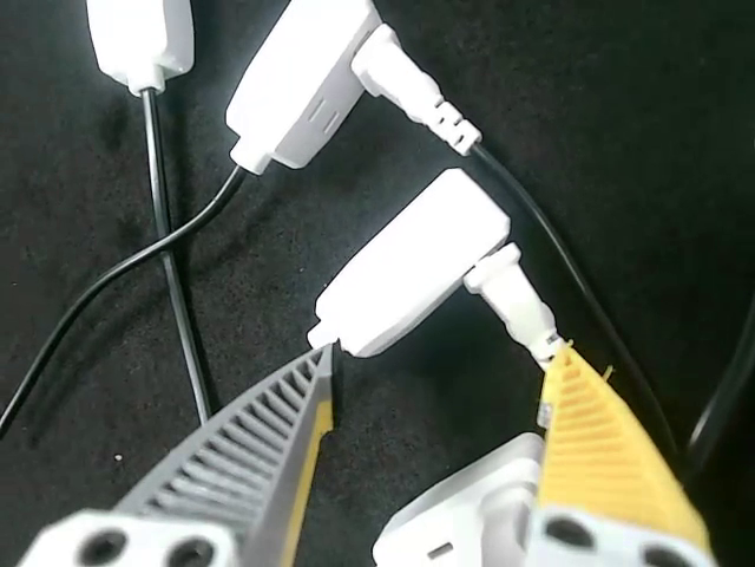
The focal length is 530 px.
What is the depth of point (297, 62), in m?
0.138
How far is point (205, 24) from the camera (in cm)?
17.7
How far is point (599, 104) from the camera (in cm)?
14.1
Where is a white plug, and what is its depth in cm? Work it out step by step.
Position in the image: (143, 38)
Edge pixels: (94, 47), (192, 47)
Size in the image = 192 - 94 = 98 px
Physical size: about 3.1 cm
Depth = focal length * physical size / size in the image = 530 * 3.1 / 98 = 16.8 cm
